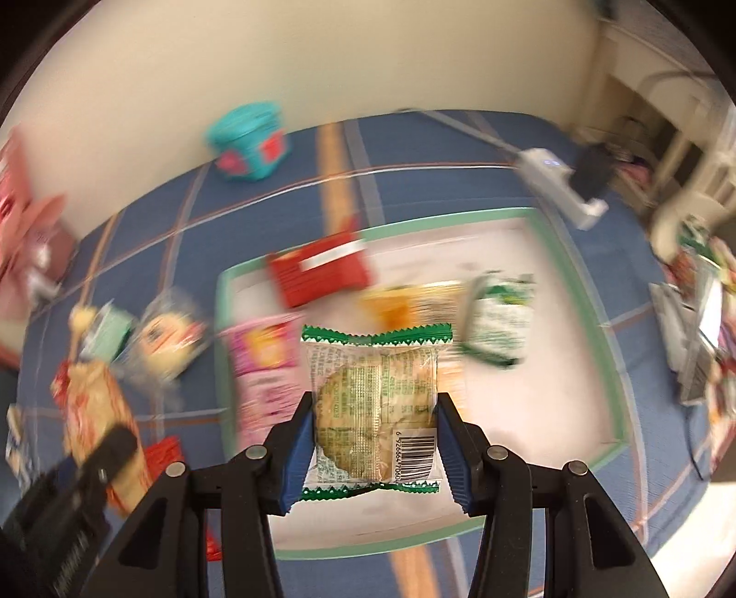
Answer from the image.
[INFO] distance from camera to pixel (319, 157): 29.9 cm
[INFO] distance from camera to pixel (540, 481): 6.2 cm
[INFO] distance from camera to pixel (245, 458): 6.9 cm
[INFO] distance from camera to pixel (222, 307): 20.5 cm
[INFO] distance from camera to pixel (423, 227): 22.7 cm
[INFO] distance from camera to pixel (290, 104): 30.4 cm
